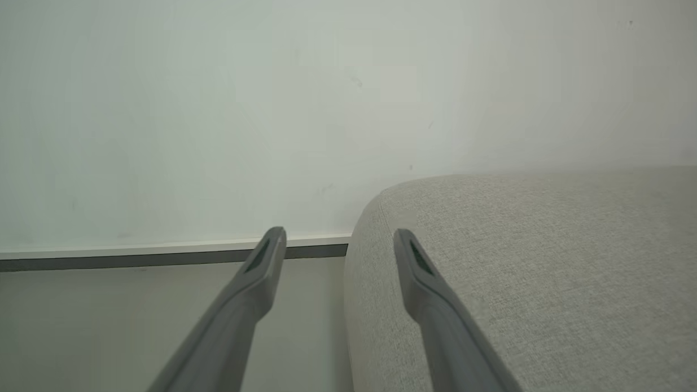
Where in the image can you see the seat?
[547,265]

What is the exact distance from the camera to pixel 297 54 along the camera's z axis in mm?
496

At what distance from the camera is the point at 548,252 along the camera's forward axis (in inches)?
8.47

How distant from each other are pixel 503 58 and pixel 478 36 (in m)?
0.068

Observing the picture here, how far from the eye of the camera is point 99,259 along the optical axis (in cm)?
64.7

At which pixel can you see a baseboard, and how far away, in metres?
(152, 250), 0.644 metres

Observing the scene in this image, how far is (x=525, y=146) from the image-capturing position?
632 mm

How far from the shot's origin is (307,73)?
51.3 cm

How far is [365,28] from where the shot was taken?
0.489m

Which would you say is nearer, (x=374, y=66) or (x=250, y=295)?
(x=250, y=295)

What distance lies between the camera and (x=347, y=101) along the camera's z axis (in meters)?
0.545

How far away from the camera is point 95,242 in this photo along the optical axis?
2.051ft

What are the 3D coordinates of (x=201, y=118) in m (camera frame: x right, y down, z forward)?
(-0.280, -0.147, 0.528)

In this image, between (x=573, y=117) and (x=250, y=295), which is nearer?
(x=250, y=295)

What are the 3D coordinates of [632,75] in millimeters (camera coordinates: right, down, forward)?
(591, -252, 569)

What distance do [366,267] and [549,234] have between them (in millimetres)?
173

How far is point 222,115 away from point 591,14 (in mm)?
707

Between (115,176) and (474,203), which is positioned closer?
(474,203)

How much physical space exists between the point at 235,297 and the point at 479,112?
0.625 metres
